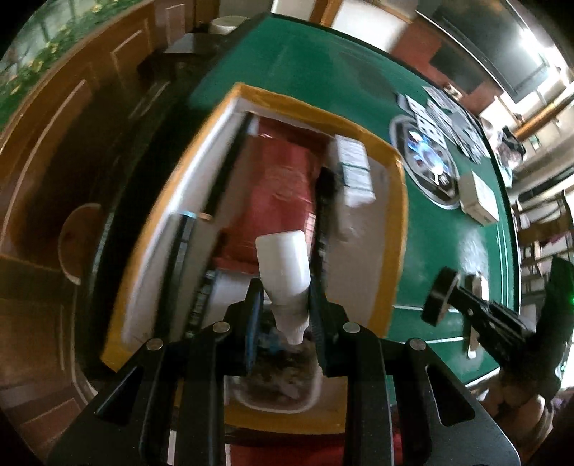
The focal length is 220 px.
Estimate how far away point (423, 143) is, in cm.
32.9
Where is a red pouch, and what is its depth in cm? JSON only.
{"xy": [276, 186], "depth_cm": 20.0}
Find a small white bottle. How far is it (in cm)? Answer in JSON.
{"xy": [285, 266], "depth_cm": 10.6}
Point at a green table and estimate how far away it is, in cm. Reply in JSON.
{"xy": [448, 251], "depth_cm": 27.2}
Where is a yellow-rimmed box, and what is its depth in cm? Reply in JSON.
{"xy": [392, 229], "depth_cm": 22.6}
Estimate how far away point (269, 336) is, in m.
0.160
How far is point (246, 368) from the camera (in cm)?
6.6
